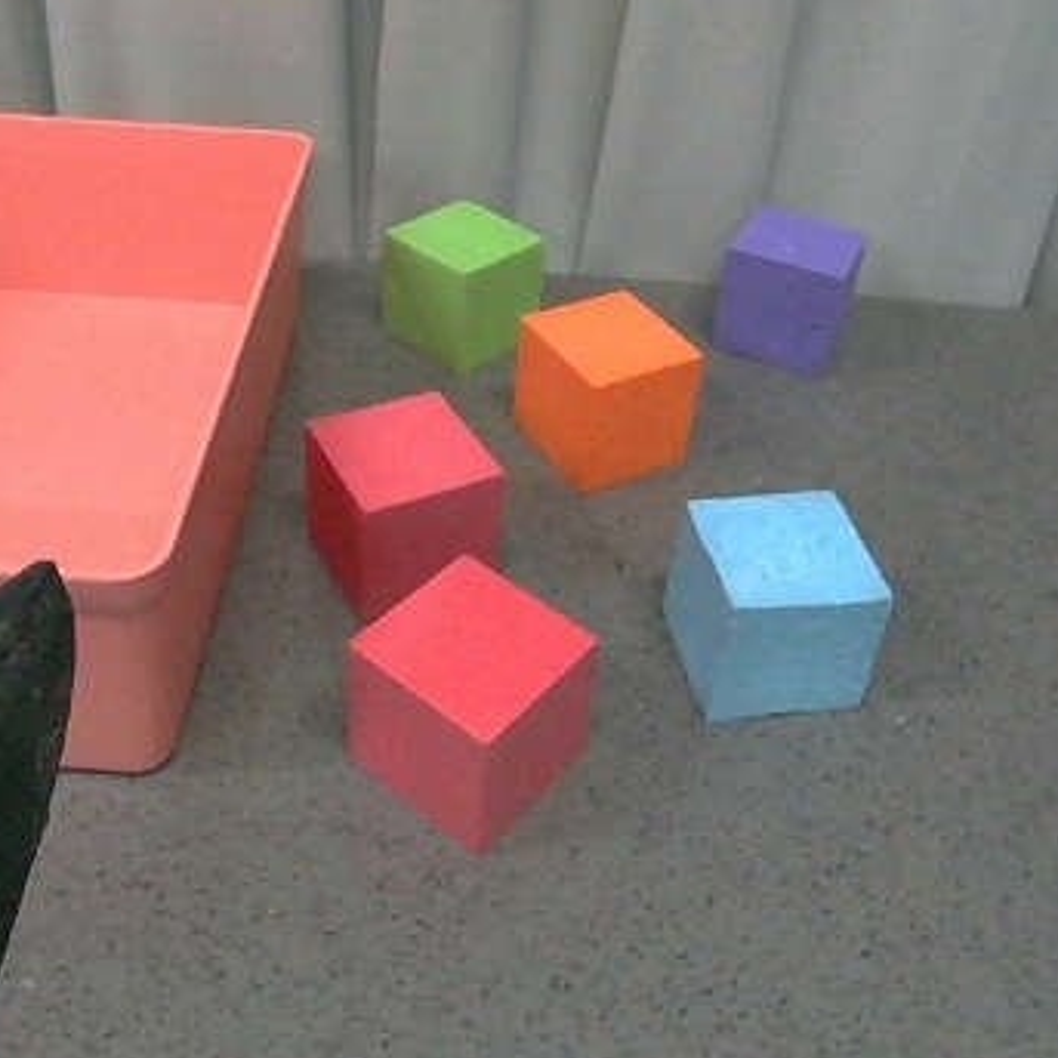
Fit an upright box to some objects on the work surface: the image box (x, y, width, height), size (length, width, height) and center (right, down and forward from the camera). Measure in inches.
pink cube: [349, 558, 249, 293], [2.4, 2.4, 2.3], [-0.8, 2.5, 16.6] in
light blue cube: [663, 490, 228, 232], [2.5, 2.3, 2.3], [3.5, 1.2, 18.6] in

